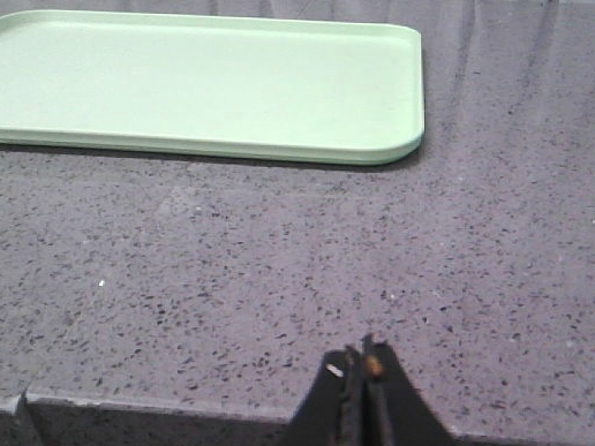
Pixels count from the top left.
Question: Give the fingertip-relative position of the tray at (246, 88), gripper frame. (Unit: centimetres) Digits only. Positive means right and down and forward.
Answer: -7.8, -2.8, 31.3

